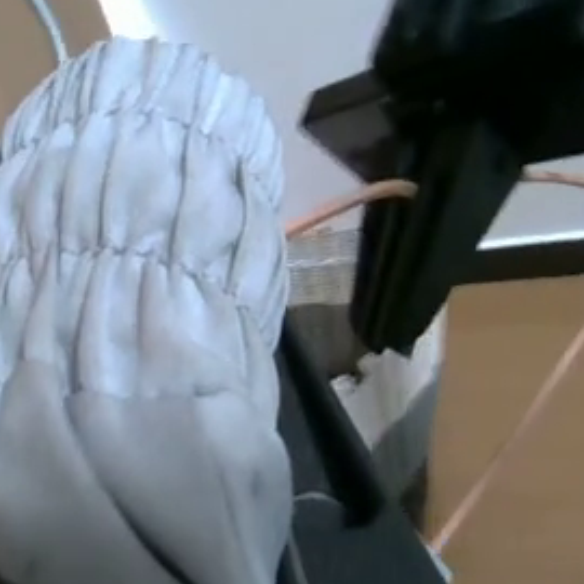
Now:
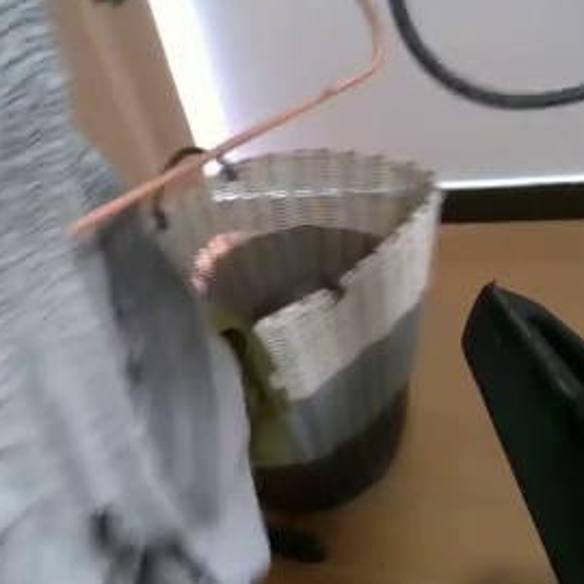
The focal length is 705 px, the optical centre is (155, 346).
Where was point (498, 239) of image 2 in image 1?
[498, 299]
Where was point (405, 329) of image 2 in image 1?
[422, 405]
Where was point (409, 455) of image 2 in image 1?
[436, 530]
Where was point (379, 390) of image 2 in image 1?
[401, 470]
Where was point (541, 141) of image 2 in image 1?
[531, 202]
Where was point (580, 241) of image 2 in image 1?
[580, 297]
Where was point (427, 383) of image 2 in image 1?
[445, 453]
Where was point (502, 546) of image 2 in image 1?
out of view
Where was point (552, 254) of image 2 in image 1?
[554, 311]
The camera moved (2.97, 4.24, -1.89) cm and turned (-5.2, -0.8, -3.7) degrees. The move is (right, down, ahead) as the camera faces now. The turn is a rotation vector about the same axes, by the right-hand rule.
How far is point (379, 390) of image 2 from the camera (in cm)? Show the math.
In image 1: (401, 470)
Lens distortion: small
Corrected for the turn = (401, 470) rotated by (5.2, 0.8, 3.7) degrees = (402, 421)
Disparity in y = 421 - 390 = 31 px
Pixels from centre = 421 - 346 = 75 px
Depth = (focal length × move down - pixels from centre × move ahead) / disparity = (705 × 4.24 - 75 × (-1.89)) / 31 = (2989.2 - (-141.75)) / 31 = 3130.95 / 31 = 101.0 cm
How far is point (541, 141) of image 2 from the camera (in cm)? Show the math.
In image 1: (531, 202)
Lens distortion: too large to triangulate
Estimated depth ≈ 135.8 cm
